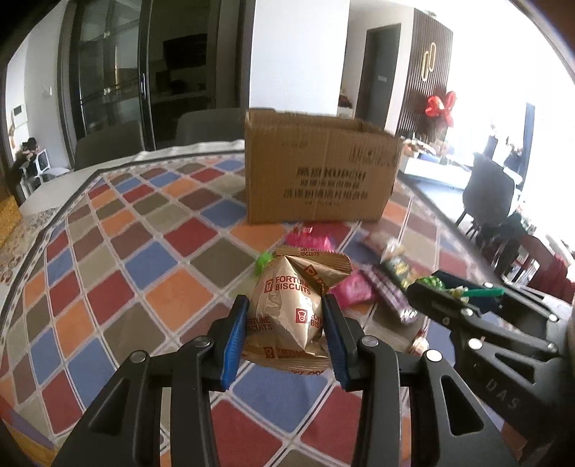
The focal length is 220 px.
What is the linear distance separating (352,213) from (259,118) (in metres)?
0.234

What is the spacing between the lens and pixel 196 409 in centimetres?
4.6

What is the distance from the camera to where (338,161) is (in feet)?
0.915

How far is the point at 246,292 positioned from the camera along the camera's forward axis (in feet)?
0.811

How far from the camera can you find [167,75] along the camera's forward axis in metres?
2.235

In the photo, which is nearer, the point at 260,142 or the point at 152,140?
the point at 260,142

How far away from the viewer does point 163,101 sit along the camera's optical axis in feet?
7.734

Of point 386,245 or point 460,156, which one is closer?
point 386,245

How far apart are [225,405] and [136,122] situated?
967 millimetres

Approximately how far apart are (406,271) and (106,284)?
41.5cm

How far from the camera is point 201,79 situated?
2.394 m

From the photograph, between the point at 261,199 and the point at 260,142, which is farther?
the point at 261,199

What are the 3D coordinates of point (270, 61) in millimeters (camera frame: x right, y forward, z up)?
(-87, 1013, 1124)

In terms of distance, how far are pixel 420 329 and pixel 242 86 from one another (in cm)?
146.4

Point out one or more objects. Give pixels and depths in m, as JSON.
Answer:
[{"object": "beige biscuit packet", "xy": [288, 313], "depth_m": 0.100}, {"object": "checkered tablecloth", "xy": [151, 259], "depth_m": 0.271}]

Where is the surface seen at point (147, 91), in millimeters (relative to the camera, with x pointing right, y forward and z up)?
(-952, 1027, 1059)

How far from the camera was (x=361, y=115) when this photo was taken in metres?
3.018

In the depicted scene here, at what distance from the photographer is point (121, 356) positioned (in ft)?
0.540
